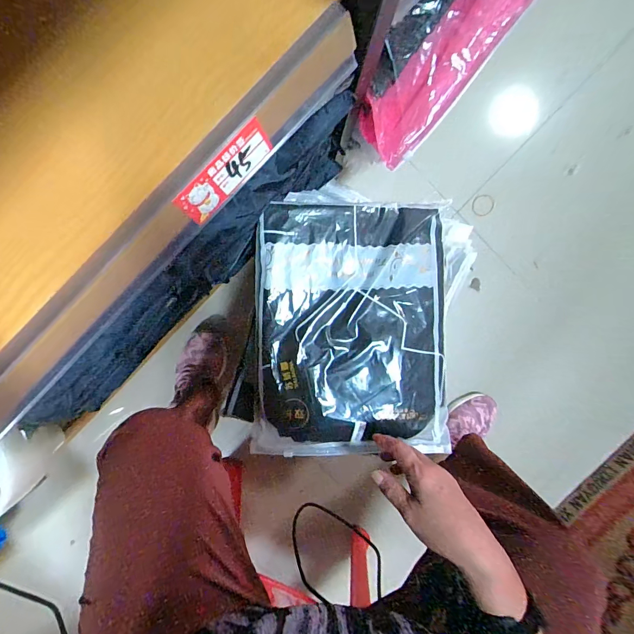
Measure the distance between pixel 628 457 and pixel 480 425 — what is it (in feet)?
0.888

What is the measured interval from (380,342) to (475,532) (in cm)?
22.7

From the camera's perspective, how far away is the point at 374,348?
484mm

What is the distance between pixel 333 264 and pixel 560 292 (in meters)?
0.517

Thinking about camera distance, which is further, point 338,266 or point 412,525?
point 338,266

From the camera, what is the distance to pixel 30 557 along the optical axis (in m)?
0.817

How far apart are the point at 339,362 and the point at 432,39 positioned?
384mm

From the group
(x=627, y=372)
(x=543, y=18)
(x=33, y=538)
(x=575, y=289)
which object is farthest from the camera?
(x=543, y=18)

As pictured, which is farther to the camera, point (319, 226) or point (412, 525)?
point (319, 226)

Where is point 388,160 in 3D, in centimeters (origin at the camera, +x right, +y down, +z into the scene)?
(8.7, -19.1, 45.0)

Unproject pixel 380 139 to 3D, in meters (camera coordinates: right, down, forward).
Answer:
(0.076, -0.213, 0.442)

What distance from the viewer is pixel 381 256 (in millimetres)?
492

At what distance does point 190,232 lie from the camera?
311mm

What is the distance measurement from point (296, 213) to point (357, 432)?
0.978 feet

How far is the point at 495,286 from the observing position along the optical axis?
3.243ft

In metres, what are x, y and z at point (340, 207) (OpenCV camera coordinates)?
(0.030, -0.143, 0.481)

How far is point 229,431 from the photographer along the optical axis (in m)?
0.819

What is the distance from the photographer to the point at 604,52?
898 millimetres

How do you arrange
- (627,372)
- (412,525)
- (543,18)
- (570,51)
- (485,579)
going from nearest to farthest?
(485,579)
(412,525)
(627,372)
(570,51)
(543,18)

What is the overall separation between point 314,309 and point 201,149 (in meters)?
0.254

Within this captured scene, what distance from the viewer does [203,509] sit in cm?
40.4

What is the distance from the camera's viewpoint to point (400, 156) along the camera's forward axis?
44.4 cm

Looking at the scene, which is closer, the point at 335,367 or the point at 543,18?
the point at 335,367
